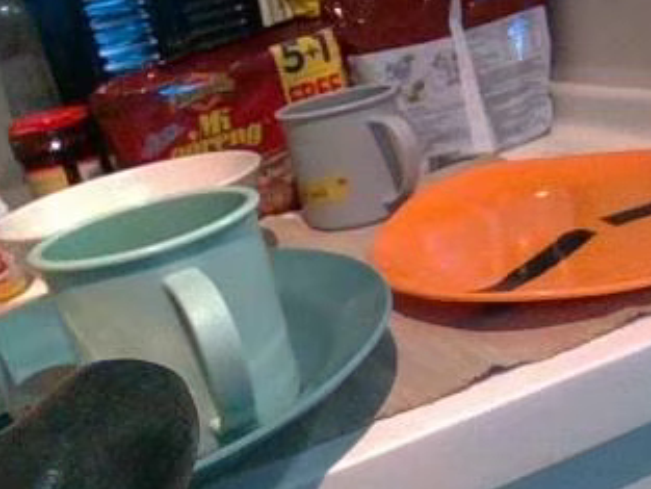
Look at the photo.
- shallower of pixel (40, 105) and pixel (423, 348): Pixel (423, 348).
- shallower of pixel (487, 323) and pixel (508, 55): Pixel (487, 323).
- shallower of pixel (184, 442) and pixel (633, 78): Pixel (184, 442).
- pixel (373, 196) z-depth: 55.0 centimeters.
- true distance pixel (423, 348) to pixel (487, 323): 3.1 centimeters.
